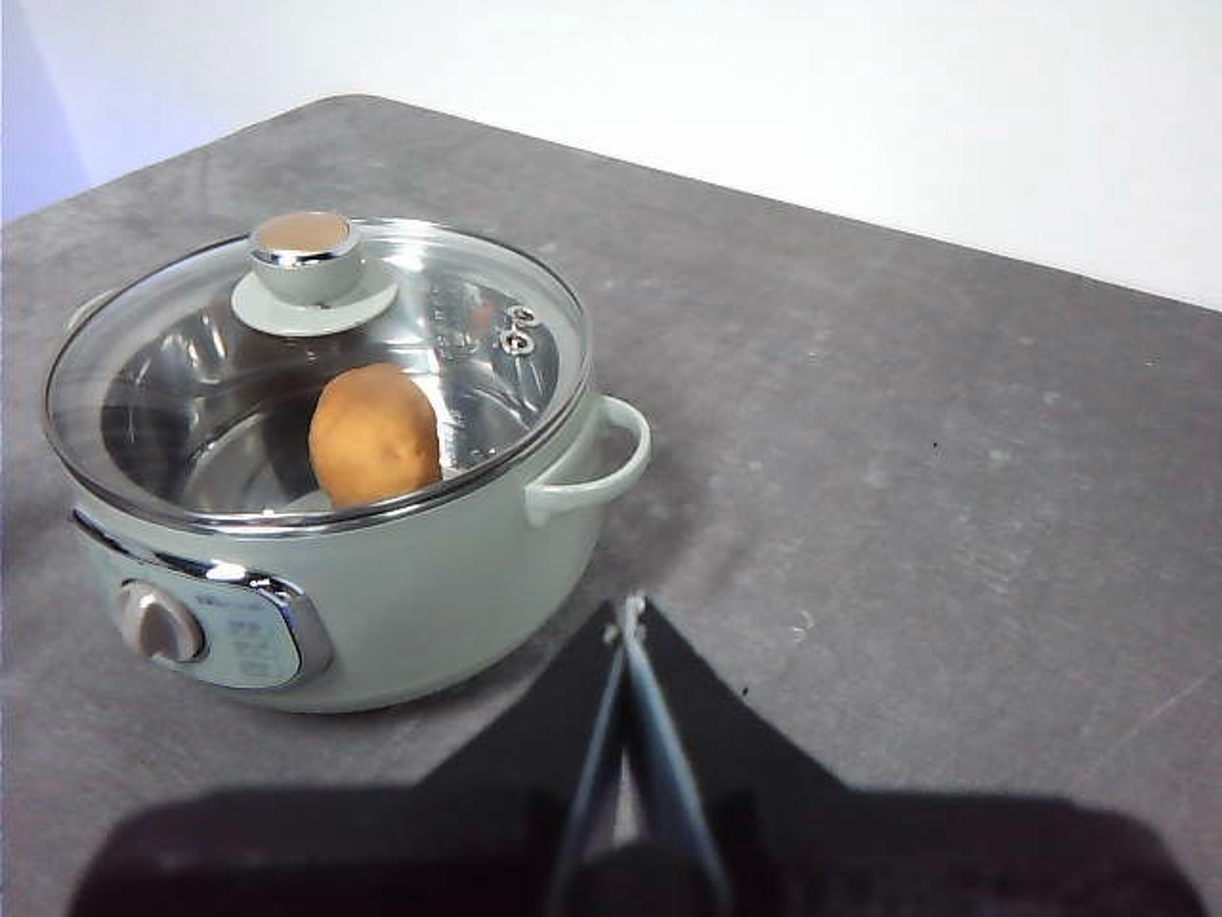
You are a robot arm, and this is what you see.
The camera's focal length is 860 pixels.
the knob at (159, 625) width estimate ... 0.03 m.
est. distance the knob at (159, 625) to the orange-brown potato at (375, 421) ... 0.13 m.
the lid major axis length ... 0.23 m.
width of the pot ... 0.22 m.
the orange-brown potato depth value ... 0.41 m.
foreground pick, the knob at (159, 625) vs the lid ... The knob.
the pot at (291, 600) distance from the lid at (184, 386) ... 0.17 m.
